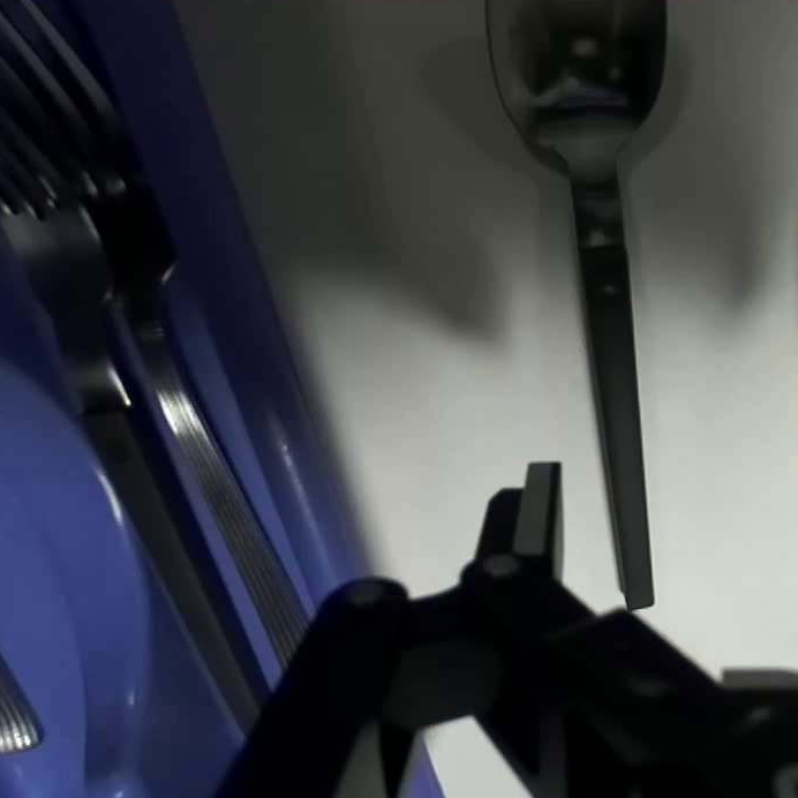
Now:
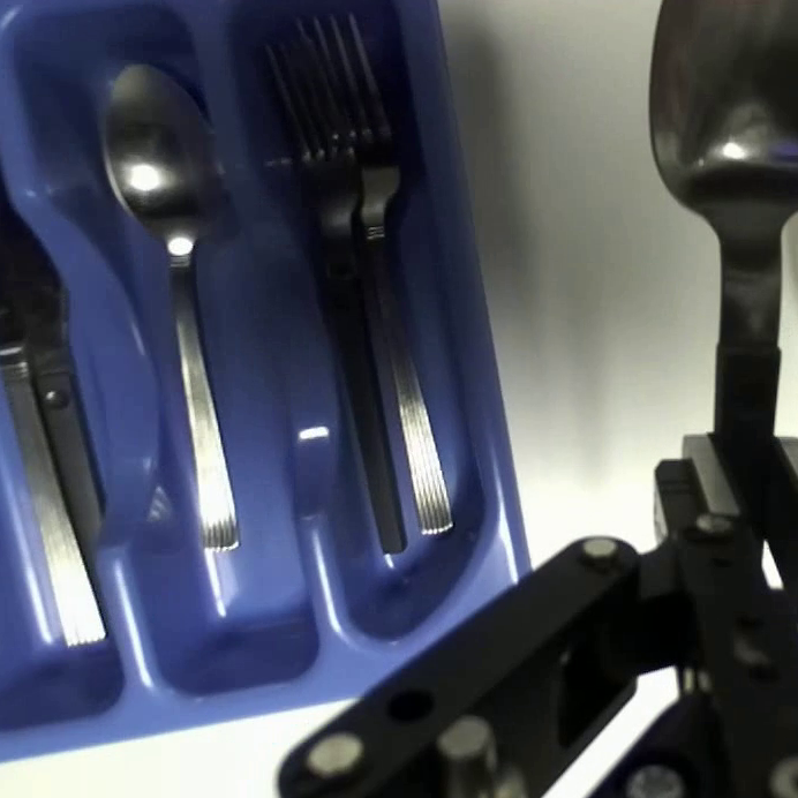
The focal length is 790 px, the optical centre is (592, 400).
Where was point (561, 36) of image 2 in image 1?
out of view
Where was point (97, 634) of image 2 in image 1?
out of view
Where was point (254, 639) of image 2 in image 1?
out of view
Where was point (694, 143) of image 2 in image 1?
moved
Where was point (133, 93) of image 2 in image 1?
out of view
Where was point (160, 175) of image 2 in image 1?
out of view
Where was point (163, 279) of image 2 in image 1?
out of view
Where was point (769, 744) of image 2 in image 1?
on the gripper
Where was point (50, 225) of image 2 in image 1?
out of view
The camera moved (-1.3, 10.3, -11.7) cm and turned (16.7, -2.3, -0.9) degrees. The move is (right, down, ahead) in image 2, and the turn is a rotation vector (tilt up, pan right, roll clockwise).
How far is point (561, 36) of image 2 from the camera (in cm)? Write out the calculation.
Match in image 1: out of view, so can't triangulate
Depth: about 31.4 cm
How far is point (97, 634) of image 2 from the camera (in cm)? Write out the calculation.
Match in image 1: out of view, so can't triangulate
Depth: about 31.3 cm
